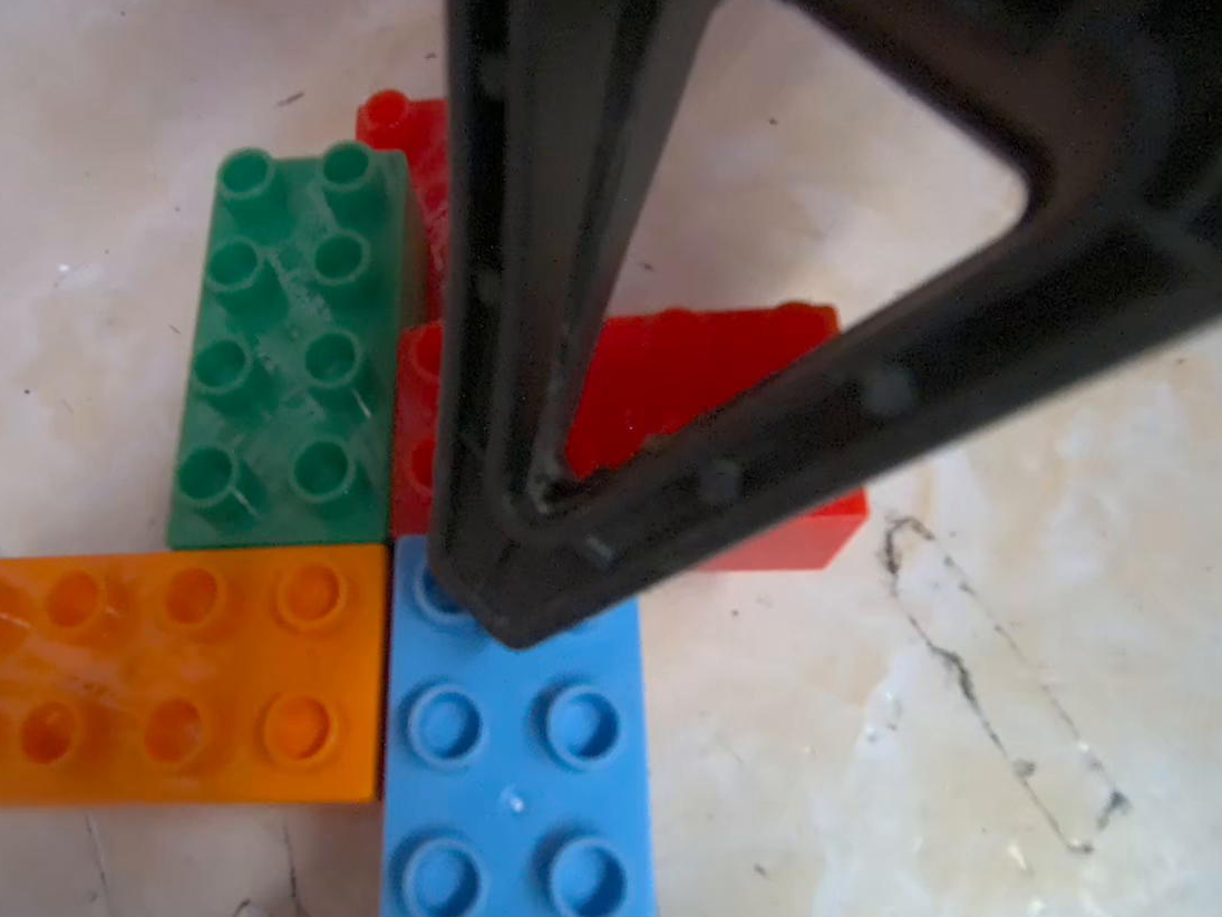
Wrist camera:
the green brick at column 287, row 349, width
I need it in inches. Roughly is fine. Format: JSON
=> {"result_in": 1}
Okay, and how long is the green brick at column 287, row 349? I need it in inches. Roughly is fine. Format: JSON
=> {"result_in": 2}
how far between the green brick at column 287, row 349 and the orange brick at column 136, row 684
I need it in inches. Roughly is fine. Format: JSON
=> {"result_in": 2}
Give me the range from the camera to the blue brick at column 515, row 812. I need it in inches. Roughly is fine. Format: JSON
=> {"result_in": 3}
